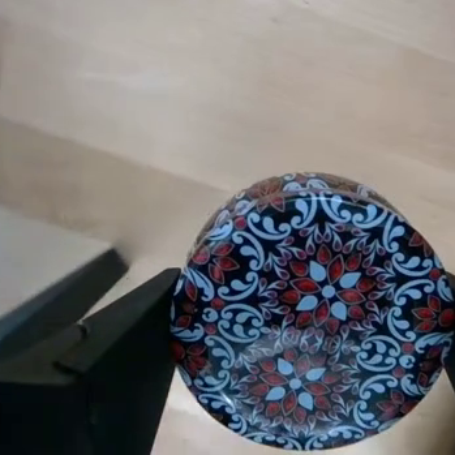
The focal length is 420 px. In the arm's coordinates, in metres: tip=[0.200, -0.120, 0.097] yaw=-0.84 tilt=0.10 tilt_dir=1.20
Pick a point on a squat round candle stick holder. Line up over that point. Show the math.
Squat round candle stick holder: at (308, 309)
Going straight down, the gripper lands at: (311, 292)
Gap right in the picture ≈ -0.002 m
Gap up in the picture ≈ 0.007 m (as if seen from straight overhead; perspective puts the point's pixel below the landing spot)
Picture right, in the arm's axes = (cos(yaw), sin(yaw)) = (cos(-0.84), sin(-0.84)) = (0.667, -0.745)
Picture up, in the arm's axes = (-sin(yaw), cos(yaw)) = (0.745, 0.667)
Move = gap right * picture right + gap up * picture up = -0.002 * (0.667, -0.745) + 0.007 * (0.745, 0.667) = (0.004, 0.006) m
Goal = tip + move = (0.200, -0.120) + (0.004, 0.006) = (0.204, -0.114) m
Length of the move = sqrt(0.004^2 + 0.006^2) = 0.007 m
Lined up before moving (within 0.02 m)? 0.007 < 0.02, so yes
